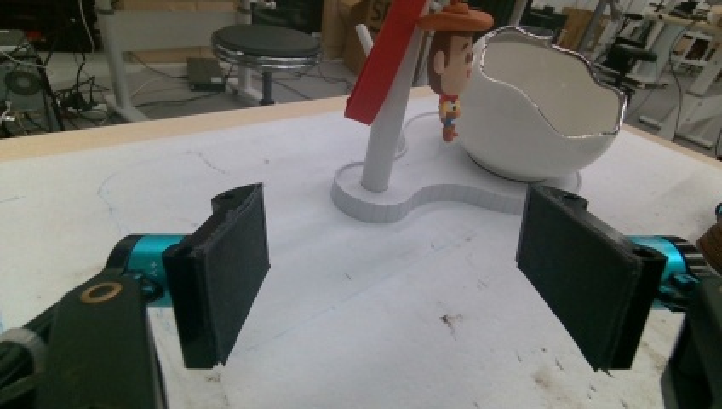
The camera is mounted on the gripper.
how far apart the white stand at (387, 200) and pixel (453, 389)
approx. 12.7 cm
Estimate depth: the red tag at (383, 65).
approx. 20.8 cm
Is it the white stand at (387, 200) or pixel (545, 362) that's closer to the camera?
pixel (545, 362)
